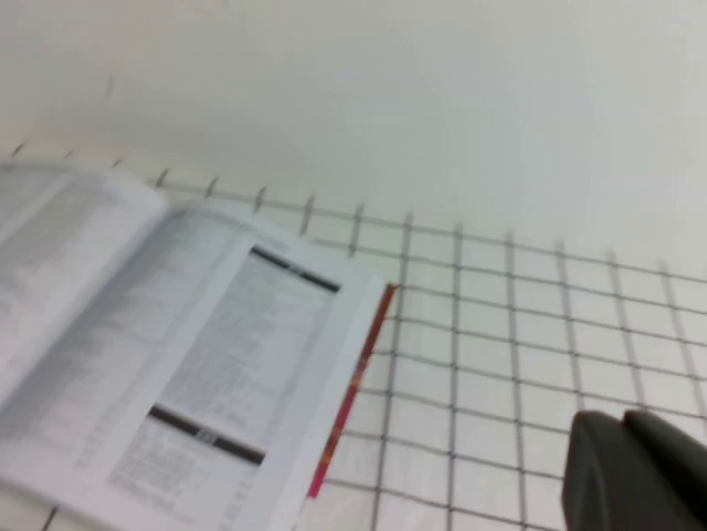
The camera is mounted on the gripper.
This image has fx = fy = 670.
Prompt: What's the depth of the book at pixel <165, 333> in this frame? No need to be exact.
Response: About 51 cm.

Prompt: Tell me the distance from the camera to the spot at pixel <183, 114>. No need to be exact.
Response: About 62 cm.

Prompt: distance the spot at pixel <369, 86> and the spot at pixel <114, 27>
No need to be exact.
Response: About 22 cm.

